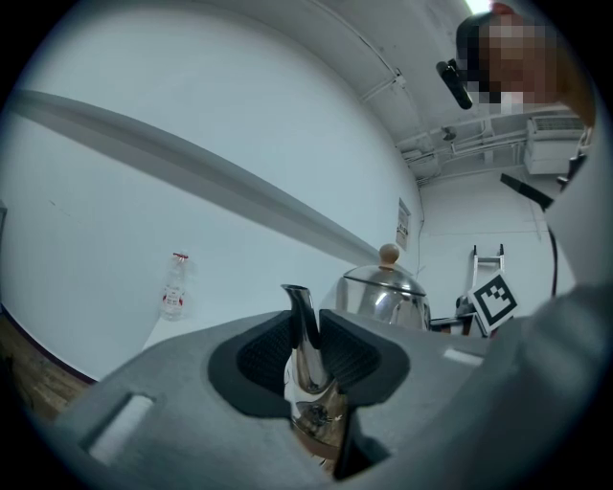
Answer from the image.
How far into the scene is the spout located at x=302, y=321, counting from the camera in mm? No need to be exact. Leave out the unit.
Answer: 104
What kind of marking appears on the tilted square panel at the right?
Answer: A black and white fiducial marker pattern.
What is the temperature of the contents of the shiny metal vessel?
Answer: The temperature of its contents cannot be determined from the photo.
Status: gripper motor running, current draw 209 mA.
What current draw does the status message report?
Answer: 209 mA.
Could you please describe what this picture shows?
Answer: A wide-angle view shows a gripper in front of a shiny metal kettle with a rounded wooden knob, with a clear bottle to the left, a white wall behind, and a person with a blurred face at the upper right.
